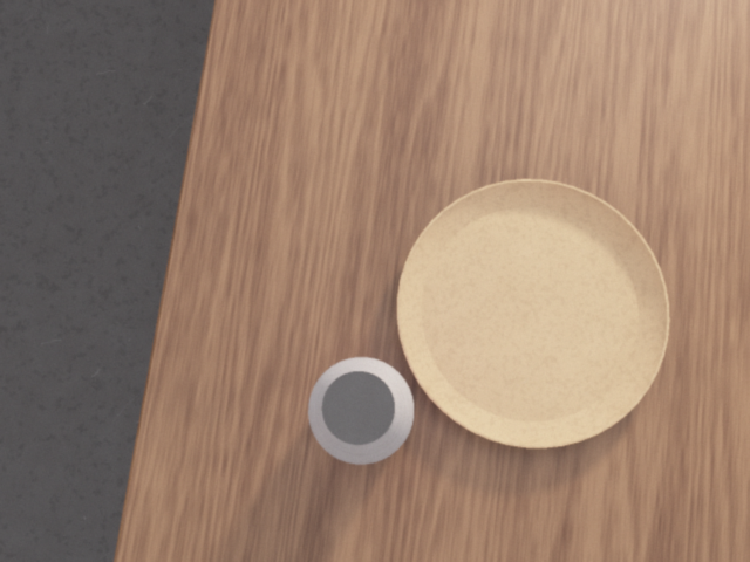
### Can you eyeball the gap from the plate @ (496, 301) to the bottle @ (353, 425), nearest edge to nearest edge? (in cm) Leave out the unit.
1

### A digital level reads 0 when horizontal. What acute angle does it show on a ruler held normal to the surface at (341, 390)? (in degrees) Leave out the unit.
90

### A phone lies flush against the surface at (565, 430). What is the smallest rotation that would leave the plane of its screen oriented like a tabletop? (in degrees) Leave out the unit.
33

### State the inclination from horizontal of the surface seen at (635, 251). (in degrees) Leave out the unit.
36

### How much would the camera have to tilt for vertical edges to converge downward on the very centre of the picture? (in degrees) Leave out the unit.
10

